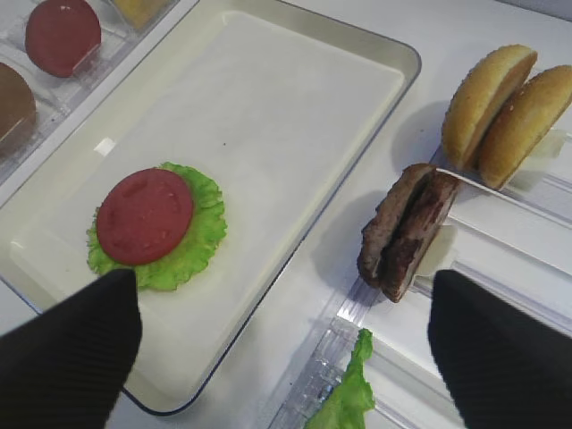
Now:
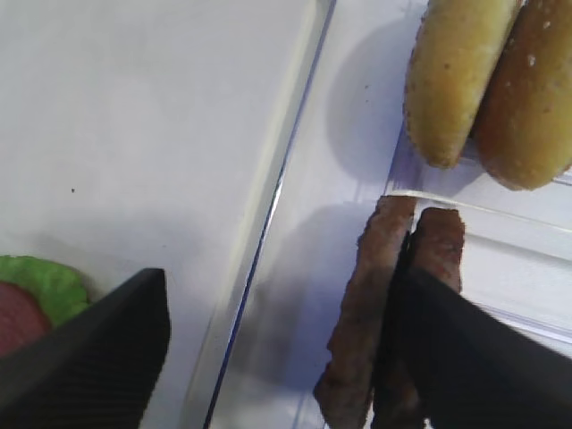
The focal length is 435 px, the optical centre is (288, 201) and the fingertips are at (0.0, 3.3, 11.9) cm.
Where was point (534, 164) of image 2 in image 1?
[503, 157]
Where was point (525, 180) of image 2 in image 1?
[498, 169]
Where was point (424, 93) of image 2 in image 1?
[454, 112]
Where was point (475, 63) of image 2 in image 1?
[482, 97]
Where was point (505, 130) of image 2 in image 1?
[492, 142]
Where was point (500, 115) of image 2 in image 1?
[491, 136]
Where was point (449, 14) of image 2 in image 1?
[474, 76]
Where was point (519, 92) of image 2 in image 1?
[503, 122]
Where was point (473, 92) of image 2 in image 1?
[478, 112]
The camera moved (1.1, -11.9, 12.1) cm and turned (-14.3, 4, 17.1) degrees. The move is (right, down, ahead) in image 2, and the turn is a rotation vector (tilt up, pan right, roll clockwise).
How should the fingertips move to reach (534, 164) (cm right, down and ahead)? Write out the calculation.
In image 1: (503, 157)
Lens distortion: small
Corrected for the turn = (503, 157) rotated by (14.3, -4, -17.1) degrees = (442, -15)
Disparity in y = -15 - 164 = -179 px
Pixels from centre = -15 - 201 = -216 px
Depth = (focal length × move down - pixels from centre × move ahead) / disparity = (435 × (-11.9) - (-216) × 12.1) / (-179) = (-5176.5 - (-2613.6)) / (-179) = -2562.9 / (-179) = 14.3 cm
Right of the camera = (x - centre x) × depth / focal length = (534 - 288) × 14.3 / 435 = 8.1 cm
Down from the camera = (y - centre y) × depth / focal length = (164 - 201) × 14.3 / 435 = -1.2 cm
Offset = (right, down, depth) - fingertips = (8.1, -1.2, 14.3) - (0.0, 3.3, 11.9) = (8.1, -4.5, 2.4) cm
Would the fingertips close on that exact spot? no
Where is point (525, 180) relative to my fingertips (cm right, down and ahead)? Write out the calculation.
In image 1: (498, 169)
Lens distortion: small
Corrected for the turn = (498, 169) rotated by (14.3, -4, -17.1) degrees = (439, 0)
Disparity in y = 0 - 180 = -180 px
Pixels from centre = 0 - 201 = -201 px
Depth = (focal length × move down - pixels from centre × move ahead) / disparity = (435 × (-11.9) - (-201) × 12.1) / (-180) = (-5176.5 - (-2432.1)) / (-180) = -2744.4 / (-180) = 15.2 cm
Right of the camera = (x - centre x) × depth / focal length = (525 - 288) × 15.2 / 435 = 8.3 cm
Down from the camera = (y - centre y) × depth / focal length = (180 - 201) × 15.2 / 435 = -0.7 cm
Offset = (right, down, depth) - fingertips = (8.3, -0.7, 15.2) - (0.0, 3.3, 11.9) = (8.3, -4.0, 3.3) cm
Would the fingertips close on that exact spot? no
